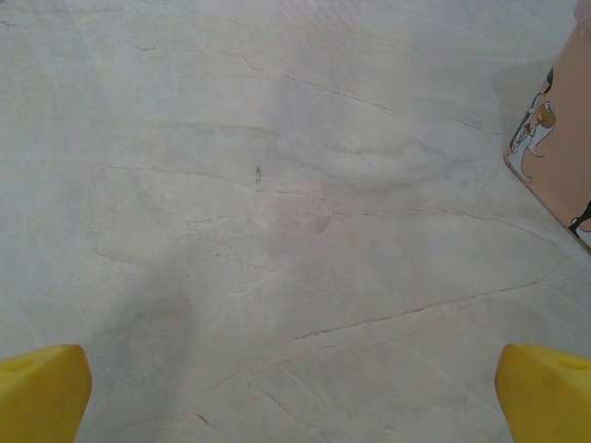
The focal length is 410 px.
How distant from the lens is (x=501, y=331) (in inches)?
5.88

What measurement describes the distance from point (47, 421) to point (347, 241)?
12.2 cm

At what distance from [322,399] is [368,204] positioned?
0.282 feet

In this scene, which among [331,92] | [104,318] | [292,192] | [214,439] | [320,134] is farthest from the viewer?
[331,92]

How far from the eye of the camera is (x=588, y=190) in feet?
0.527

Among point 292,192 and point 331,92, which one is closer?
point 292,192

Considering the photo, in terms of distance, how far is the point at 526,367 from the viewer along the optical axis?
84 millimetres

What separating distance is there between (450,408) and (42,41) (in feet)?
1.038

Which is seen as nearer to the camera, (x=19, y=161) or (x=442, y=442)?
(x=442, y=442)

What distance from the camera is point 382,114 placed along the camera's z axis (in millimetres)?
222

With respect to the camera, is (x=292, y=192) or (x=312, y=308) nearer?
(x=312, y=308)

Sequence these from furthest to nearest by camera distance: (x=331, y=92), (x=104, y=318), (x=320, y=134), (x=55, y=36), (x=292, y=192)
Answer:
(x=55, y=36), (x=331, y=92), (x=320, y=134), (x=292, y=192), (x=104, y=318)

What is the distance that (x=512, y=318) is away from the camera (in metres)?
0.153

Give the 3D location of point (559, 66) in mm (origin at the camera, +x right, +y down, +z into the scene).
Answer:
(104, -61, 159)

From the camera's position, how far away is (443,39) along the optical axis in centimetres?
26.7

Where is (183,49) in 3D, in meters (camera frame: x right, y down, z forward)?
(-0.073, -0.113, 0.260)

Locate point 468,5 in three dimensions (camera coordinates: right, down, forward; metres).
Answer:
(0.127, -0.159, 0.296)

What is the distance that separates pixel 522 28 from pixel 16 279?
0.332 meters

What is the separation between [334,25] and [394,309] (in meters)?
0.210

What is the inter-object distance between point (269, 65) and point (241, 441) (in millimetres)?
206

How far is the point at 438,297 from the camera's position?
157mm

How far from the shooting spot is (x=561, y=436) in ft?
0.244

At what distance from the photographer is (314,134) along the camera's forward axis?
0.212m
